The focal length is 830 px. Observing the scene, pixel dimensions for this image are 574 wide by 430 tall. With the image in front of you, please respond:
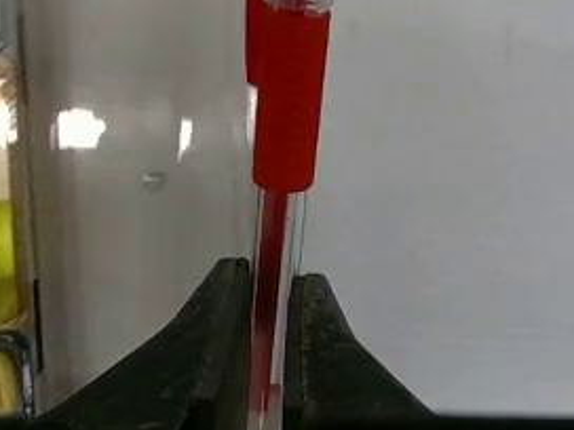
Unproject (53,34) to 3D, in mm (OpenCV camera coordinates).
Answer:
(-83, -65, 296)

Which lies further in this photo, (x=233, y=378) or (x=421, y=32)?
(x=421, y=32)

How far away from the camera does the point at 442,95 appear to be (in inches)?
12.75

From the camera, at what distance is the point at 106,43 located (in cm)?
29.9

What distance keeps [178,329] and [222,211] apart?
20.5cm

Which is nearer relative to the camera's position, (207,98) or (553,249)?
(207,98)

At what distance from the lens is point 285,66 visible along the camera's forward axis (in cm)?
12.6

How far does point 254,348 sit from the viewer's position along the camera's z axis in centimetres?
13.0

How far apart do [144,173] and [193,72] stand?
0.136 ft

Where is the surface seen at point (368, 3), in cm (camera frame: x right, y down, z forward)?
(3.1, -8.1, 31.4)

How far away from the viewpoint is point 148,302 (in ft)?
1.03

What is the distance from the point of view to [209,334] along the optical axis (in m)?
0.11

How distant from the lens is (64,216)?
11.97 inches

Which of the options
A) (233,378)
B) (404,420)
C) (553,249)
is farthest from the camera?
(553,249)

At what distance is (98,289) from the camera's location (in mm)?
309

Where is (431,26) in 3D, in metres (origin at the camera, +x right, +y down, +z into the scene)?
(0.056, -0.074, 0.320)

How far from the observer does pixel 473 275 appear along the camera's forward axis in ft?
1.10

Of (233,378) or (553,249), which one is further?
(553,249)

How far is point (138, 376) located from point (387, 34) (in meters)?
0.25

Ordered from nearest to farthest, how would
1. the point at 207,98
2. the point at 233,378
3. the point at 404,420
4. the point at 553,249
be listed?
the point at 404,420 < the point at 233,378 < the point at 207,98 < the point at 553,249

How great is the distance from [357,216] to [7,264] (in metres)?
0.13

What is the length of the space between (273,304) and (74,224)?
184mm

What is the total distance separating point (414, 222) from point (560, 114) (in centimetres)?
7.5
